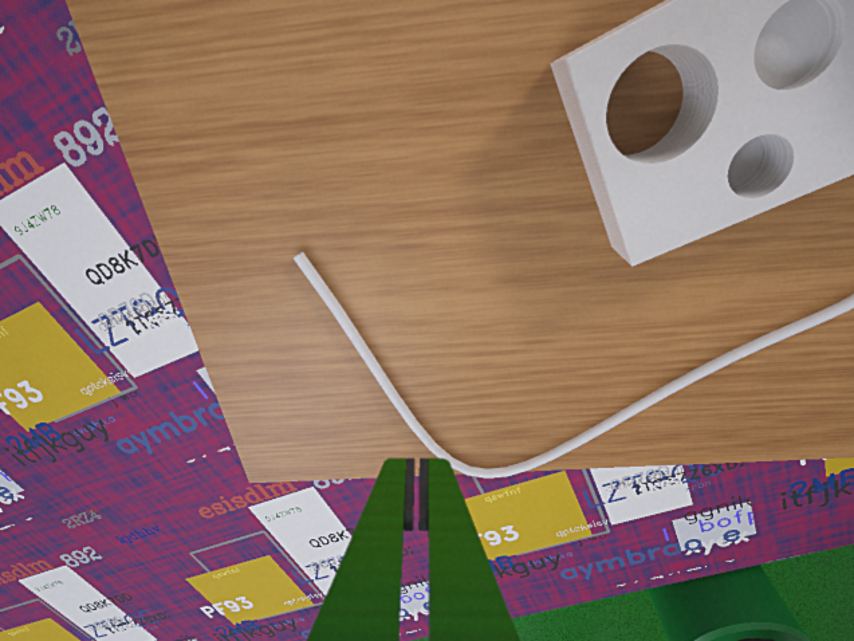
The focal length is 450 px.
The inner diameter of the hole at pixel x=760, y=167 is 23 mm.
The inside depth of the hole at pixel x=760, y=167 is 18 mm.
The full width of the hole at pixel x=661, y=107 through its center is 38 mm.
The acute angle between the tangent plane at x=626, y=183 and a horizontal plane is 0°.
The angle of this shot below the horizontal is 63°.
